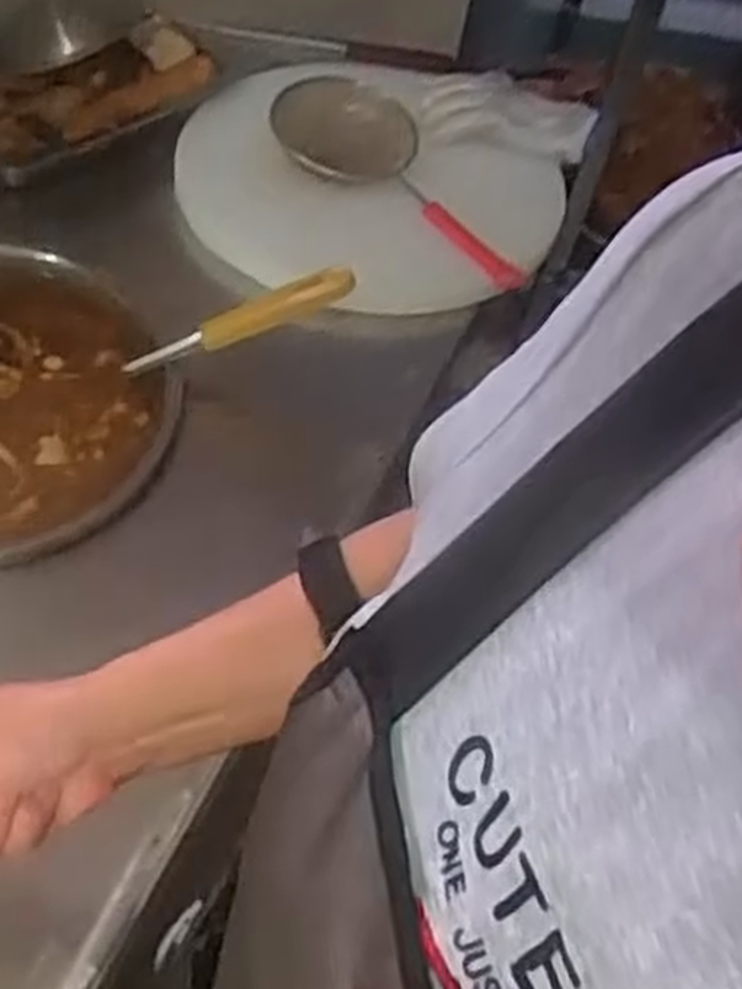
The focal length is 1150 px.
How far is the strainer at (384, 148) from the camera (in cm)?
107.3
